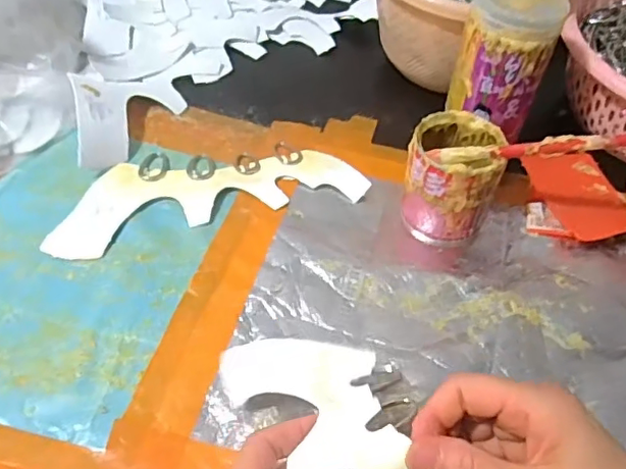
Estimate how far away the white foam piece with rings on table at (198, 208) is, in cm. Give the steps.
Opposite edges: (39, 250), (367, 179)
True size ≈ 25.5 cm
Apparent size = sqrt((367 - 39)^2 + (250 - 179)^2) = 336 px
Focal length ≈ 580 px
Depth = focal length * true size / apparent size = 580 * 25.5 / 336 = 44.0 cm
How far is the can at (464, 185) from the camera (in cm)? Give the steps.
Opposite edges: (452, 111), (452, 245)
True size ≈ 9.8 cm
Apparent size = 245 - 111 = 134 px
Depth = focal length * true size / apparent size = 580 * 9.8 / 134 = 42.4 cm
